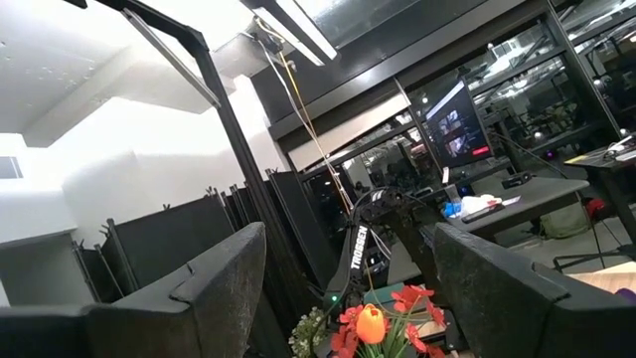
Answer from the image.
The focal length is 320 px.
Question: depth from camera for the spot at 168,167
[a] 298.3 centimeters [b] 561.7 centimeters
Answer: [a] 298.3 centimeters

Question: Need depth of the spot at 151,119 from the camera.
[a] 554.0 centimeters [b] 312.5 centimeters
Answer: [b] 312.5 centimeters

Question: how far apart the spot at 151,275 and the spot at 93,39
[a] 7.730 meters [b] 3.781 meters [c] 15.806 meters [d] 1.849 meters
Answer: [d] 1.849 meters

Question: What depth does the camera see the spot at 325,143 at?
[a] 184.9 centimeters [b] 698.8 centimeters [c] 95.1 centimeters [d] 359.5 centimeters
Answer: [d] 359.5 centimeters

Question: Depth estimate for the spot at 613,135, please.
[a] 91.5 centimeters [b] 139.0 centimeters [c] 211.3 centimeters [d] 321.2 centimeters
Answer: [d] 321.2 centimeters

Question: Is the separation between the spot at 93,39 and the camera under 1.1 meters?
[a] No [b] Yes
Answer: [a] No

